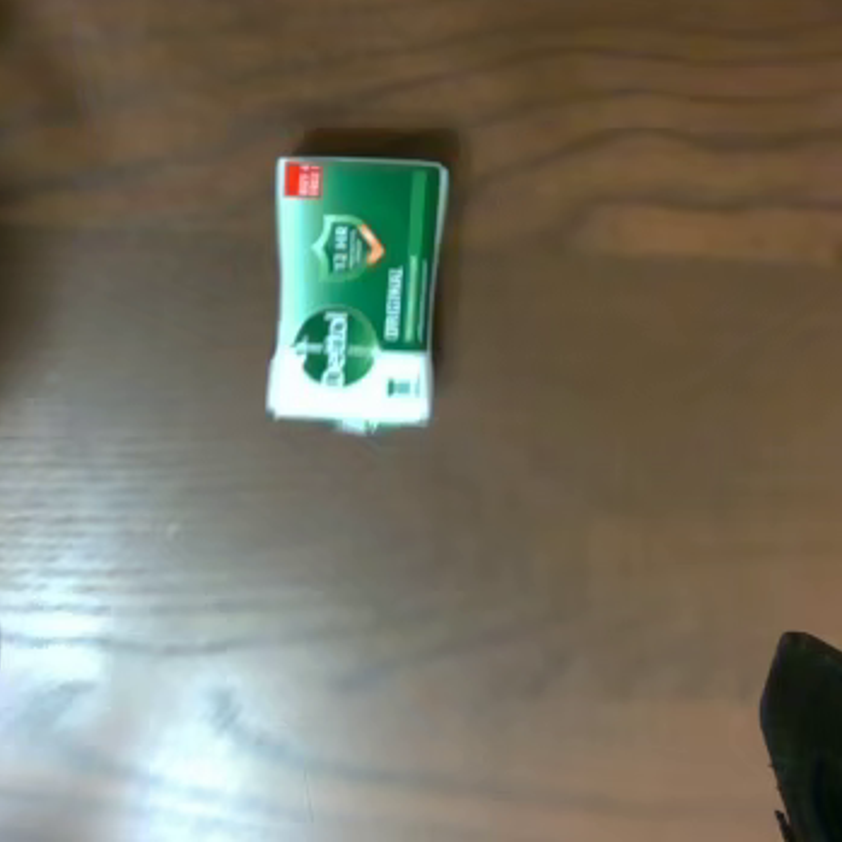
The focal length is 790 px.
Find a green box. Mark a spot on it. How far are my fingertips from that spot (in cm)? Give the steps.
Where the fingertips would meet: pixel (372, 691), depth ≈ 9.5 cm
Green box: pixel (363, 206), depth ≈ 25.2 cm
Forward = object depth - fingertip depth = 25.2 - 9.5 = 15.7 cm
Right of the fingertips ≈ -0.3 cm
Down from the fingertips ≈ -9.8 cm
Total distance = sqrt(forward^2 + right^2 + down^2) = sqrt(15.7^2 + (-0.3)^2 + (-9.8)^2) = 18.5 cm
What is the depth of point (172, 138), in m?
0.273
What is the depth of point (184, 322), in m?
0.285
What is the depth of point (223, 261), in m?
0.282
